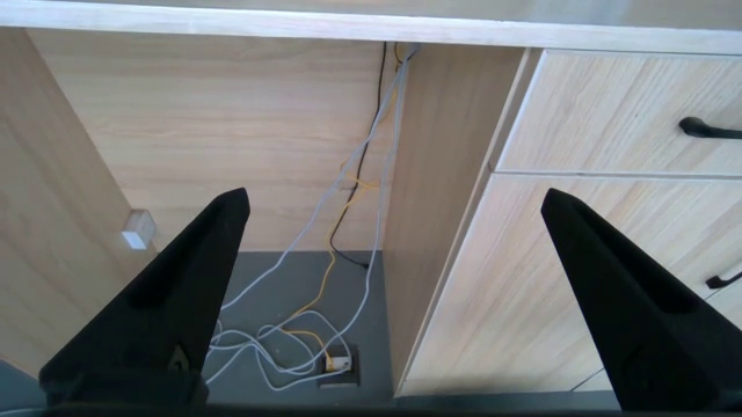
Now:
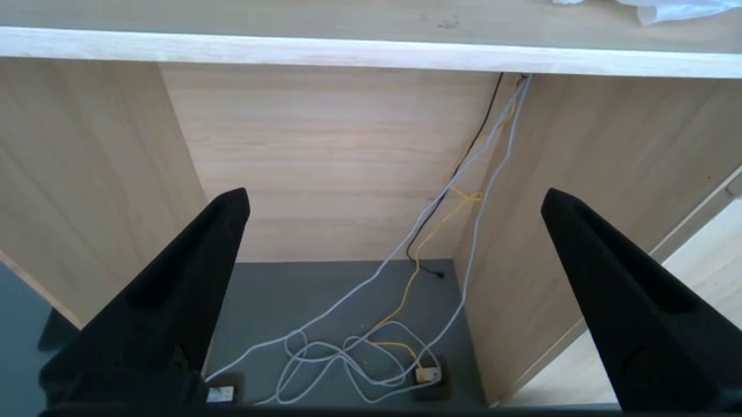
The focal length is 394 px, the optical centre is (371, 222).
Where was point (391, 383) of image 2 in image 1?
[298, 371]
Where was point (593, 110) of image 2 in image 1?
[435, 91]
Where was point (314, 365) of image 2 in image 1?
[224, 352]
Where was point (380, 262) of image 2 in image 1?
[308, 252]
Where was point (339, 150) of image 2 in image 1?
[239, 137]
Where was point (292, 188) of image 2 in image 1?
[202, 176]
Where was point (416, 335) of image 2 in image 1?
[332, 324]
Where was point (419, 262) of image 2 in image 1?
[347, 253]
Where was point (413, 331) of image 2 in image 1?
[329, 321]
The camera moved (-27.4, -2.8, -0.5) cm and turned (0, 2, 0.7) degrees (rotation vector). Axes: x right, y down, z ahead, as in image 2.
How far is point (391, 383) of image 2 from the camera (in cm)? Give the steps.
Same point in image 1: (298, 371)
Lens distortion: small
Without the rotation = (298, 371) rotated by (0, -2, -0.7) degrees = (286, 373)
Shift in x = 286 - 391 = -105 px
Pixels from centre = 286 - 371 = -85 px
Depth = (focal length · move right - pixels from centre · move ahead) / shift = (394 · (-27.4) - (-85) · (-0.5)) / (-105) = (-10795.6 - 42.5) / (-105) = -10838.1 / (-105) = 103.2 cm
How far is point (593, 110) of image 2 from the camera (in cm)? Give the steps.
Same point in image 1: (435, 91)
Lens distortion: small
Without the rotation = (435, 91) rotated by (0, -2, -0.7) degrees = (419, 91)
Shift in x = 419 - 593 = -174 px
Pixels from centre = 419 - 371 = 48 px
Depth = (focal length · move right - pixels from centre · move ahead) / shift = (394 · (-27.4) - 48 · (-0.5)) / (-174) = (-10795.6 - (-24)) / (-174) = -10771.6 / (-174) = 61.9 cm
